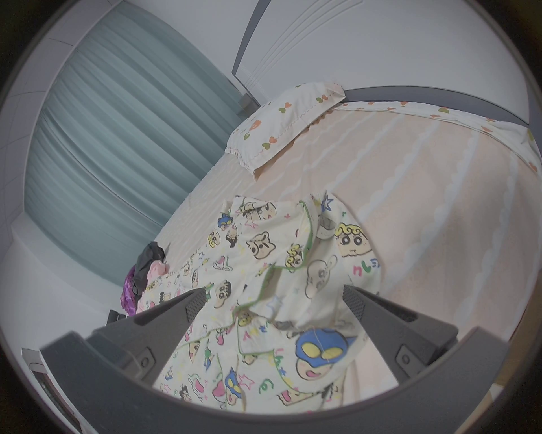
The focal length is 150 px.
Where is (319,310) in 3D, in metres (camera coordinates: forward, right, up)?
(0.113, 0.044, -0.083)

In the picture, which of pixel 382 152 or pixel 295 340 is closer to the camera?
pixel 295 340

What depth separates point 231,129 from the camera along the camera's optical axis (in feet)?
4.34

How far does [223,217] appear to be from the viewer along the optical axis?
0.34 meters

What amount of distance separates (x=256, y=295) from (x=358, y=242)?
12.0 cm

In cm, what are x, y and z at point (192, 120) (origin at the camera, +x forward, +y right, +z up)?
(113.0, -74.0, 92.0)

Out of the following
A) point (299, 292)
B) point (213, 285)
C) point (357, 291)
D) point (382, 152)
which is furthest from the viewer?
point (213, 285)

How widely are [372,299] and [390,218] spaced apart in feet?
0.39

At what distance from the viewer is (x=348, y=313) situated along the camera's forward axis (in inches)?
4.09

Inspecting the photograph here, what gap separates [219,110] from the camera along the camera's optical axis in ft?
3.89

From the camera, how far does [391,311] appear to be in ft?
0.15

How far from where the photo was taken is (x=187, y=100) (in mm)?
1018

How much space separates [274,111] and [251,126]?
8.7 centimetres

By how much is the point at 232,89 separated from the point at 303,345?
1749 mm

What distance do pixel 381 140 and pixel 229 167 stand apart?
0.63 meters

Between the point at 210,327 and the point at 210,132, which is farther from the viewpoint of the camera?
the point at 210,132

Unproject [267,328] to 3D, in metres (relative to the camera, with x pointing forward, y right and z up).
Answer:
(0.131, -0.003, -0.117)

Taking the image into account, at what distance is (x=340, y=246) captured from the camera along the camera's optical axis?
5.45 inches

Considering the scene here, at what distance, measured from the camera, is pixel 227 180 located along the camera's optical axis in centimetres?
58.1

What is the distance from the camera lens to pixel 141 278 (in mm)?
475

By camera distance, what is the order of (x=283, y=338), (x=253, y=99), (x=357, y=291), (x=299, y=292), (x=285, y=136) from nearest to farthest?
(x=357, y=291) < (x=283, y=338) < (x=299, y=292) < (x=285, y=136) < (x=253, y=99)

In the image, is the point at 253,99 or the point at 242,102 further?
the point at 242,102

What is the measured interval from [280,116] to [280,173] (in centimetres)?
19.1
